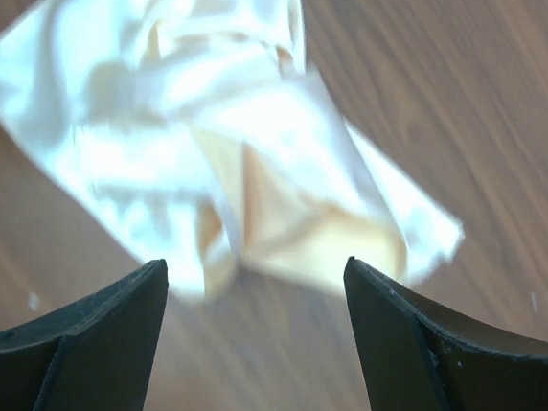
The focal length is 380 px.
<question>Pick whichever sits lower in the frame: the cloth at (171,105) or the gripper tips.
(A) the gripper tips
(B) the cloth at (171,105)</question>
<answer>A</answer>
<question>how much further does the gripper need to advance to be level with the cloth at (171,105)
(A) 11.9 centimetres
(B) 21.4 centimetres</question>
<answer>A</answer>
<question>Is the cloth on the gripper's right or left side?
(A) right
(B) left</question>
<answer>B</answer>
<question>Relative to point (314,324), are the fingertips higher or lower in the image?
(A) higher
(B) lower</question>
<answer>A</answer>
